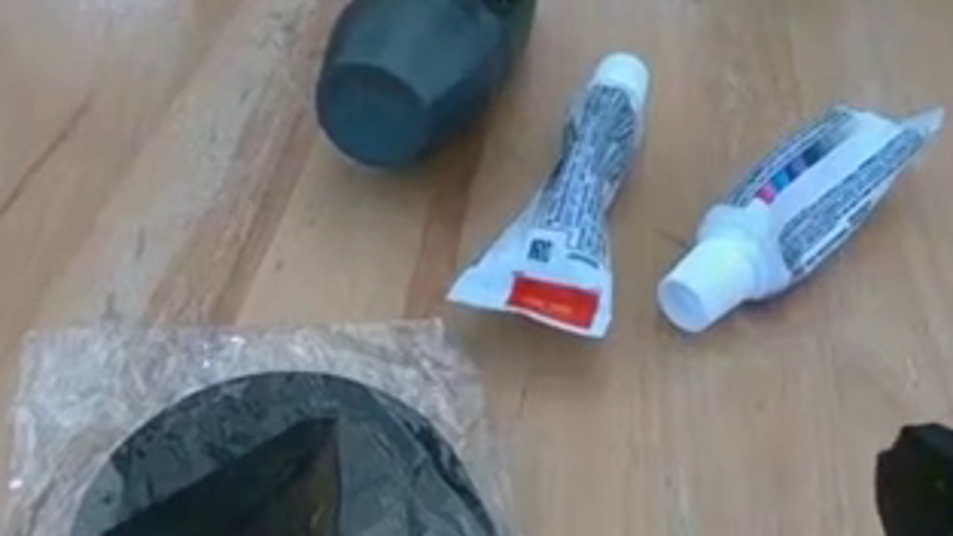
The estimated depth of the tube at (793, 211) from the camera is 0.24 m.
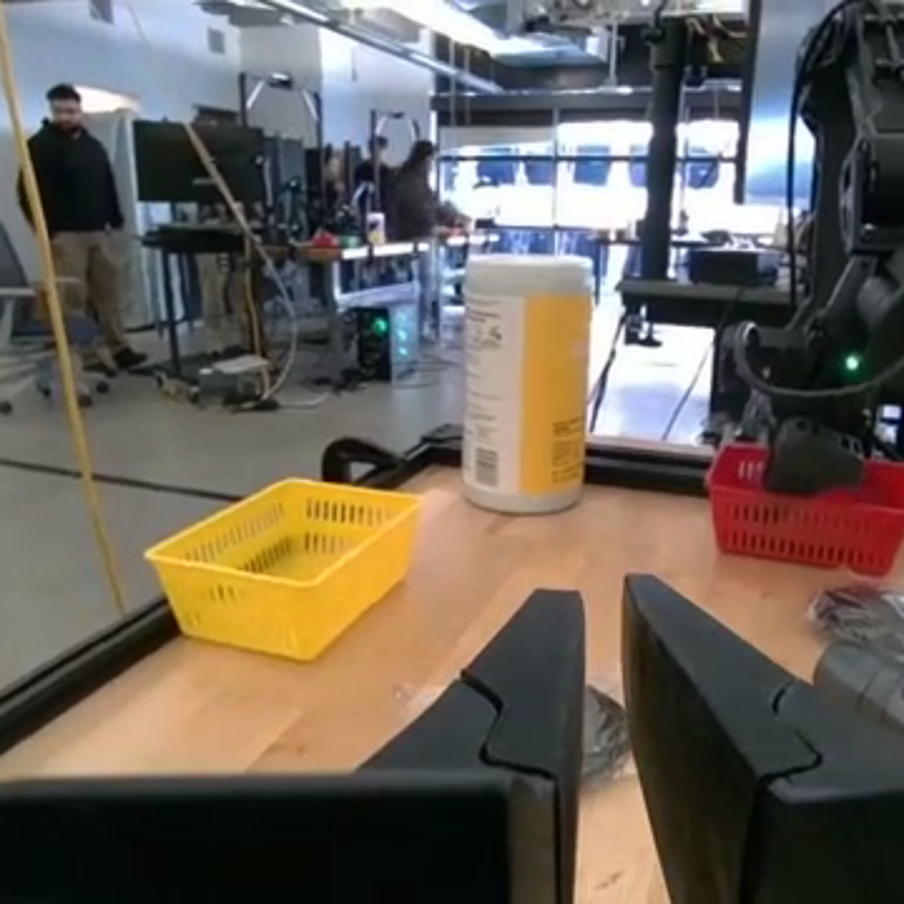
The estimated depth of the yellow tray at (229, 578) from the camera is 0.45 m.
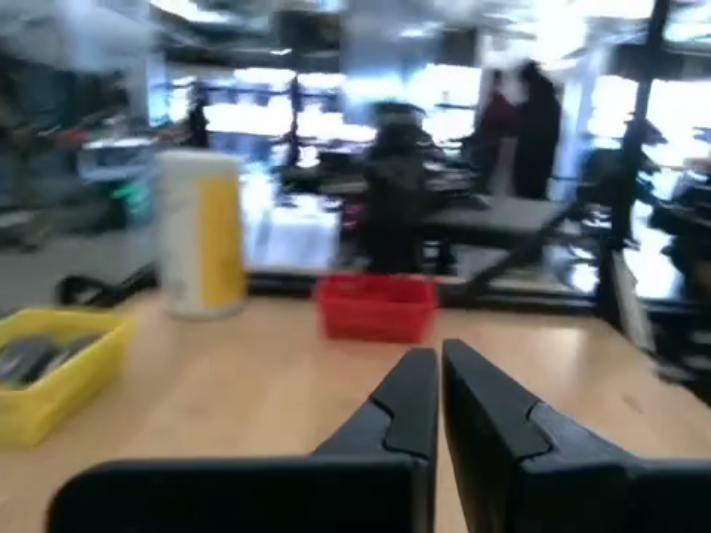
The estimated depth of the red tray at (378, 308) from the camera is 0.59 m.
